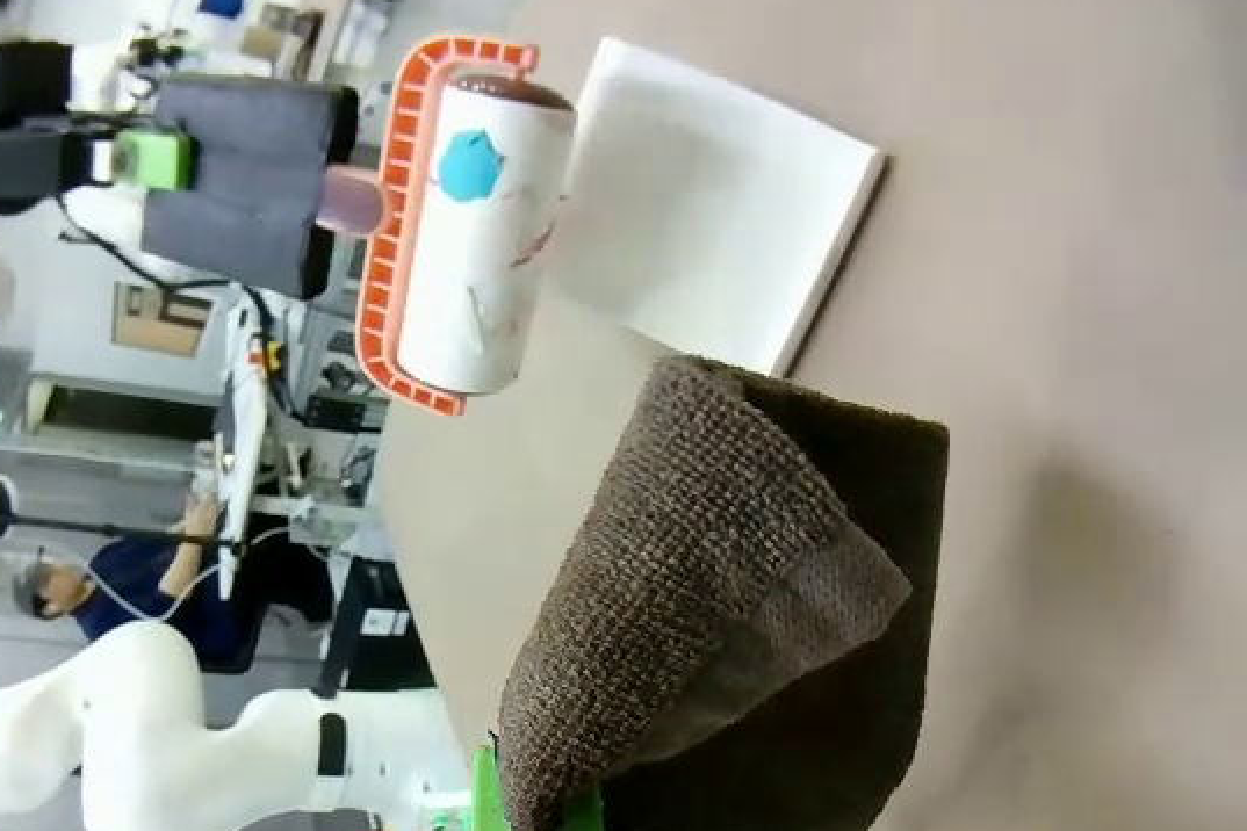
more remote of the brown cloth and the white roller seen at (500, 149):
white roller
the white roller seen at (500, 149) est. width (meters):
0.042
